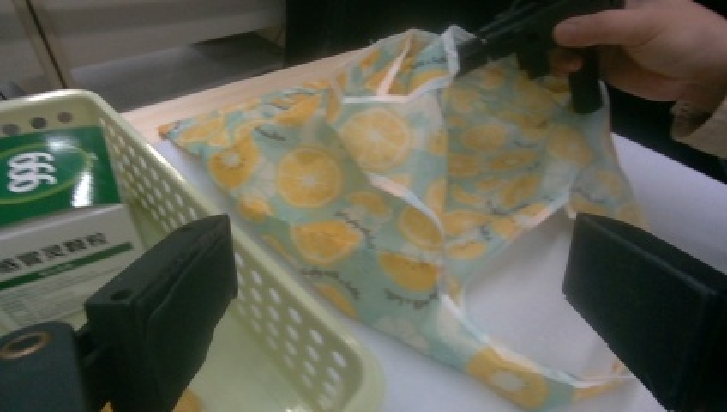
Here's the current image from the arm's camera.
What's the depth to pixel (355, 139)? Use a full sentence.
From the lens, pixel (355, 139) is about 26.7 cm away.
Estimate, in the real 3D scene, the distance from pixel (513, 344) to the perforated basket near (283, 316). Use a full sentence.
Going straight from pixel (513, 344) to the perforated basket near (283, 316) covers 16.3 cm.
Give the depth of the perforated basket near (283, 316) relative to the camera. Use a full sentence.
The distance between the camera and the perforated basket near (283, 316) comes out to 18.9 cm.
